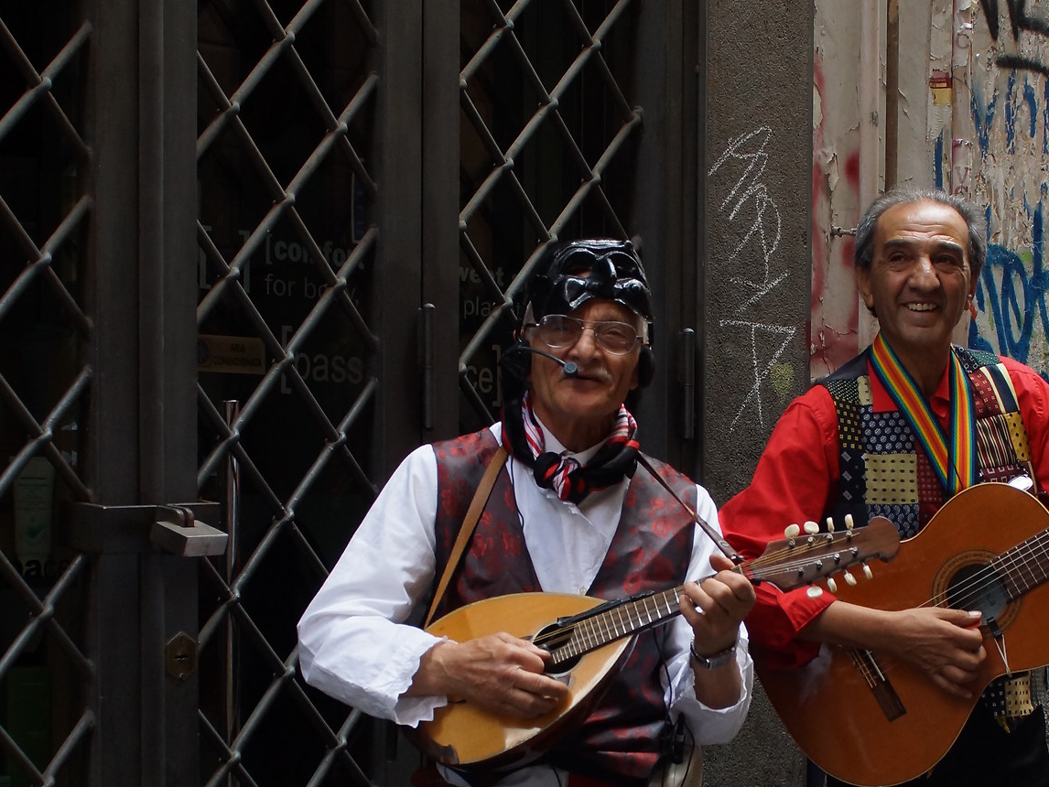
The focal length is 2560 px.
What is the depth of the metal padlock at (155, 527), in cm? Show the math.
Edges: (67, 533), (226, 533)
Real size ≈ 20.4 cm
Size in the image = 226 - 67 = 159 px
Depth = focal length × real size / size in the image = 2560 × 20.4 / 159 = 328.5 cm
